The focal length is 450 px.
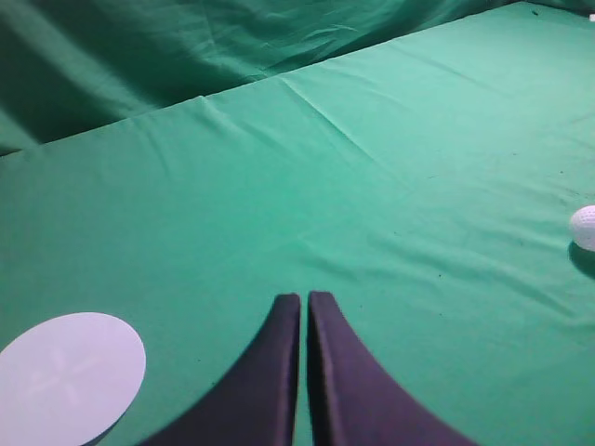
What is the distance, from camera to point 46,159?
18.15 inches

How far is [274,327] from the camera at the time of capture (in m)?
0.096

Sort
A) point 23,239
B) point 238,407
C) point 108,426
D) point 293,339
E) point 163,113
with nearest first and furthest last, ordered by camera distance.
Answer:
1. point 238,407
2. point 293,339
3. point 108,426
4. point 23,239
5. point 163,113

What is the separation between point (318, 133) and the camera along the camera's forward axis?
47.9 cm

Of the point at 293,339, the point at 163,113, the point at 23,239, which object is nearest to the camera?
the point at 293,339

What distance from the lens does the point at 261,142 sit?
47.1 cm

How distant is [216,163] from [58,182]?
149mm

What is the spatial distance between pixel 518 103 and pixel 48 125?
0.501 metres

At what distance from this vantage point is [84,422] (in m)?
0.271

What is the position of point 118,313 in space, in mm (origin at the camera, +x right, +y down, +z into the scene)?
(-131, 74, 331)

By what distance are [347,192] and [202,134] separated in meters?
0.173

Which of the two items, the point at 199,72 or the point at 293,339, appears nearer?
the point at 293,339

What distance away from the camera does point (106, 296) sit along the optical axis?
34.3cm

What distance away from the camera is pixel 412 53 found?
0.603 meters

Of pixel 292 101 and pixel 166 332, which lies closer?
pixel 166 332

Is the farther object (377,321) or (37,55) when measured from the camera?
(37,55)

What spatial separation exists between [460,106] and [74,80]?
406 mm

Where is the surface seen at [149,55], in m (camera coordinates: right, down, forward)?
(-0.157, -0.161, 0.477)

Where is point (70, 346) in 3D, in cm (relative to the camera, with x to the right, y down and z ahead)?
(-15.3, 9.0, 30.7)

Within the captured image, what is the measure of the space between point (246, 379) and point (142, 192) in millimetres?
376

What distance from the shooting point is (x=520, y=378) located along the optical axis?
0.904 ft

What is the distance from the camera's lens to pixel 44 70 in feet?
1.428

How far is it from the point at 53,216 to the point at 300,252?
22.3cm
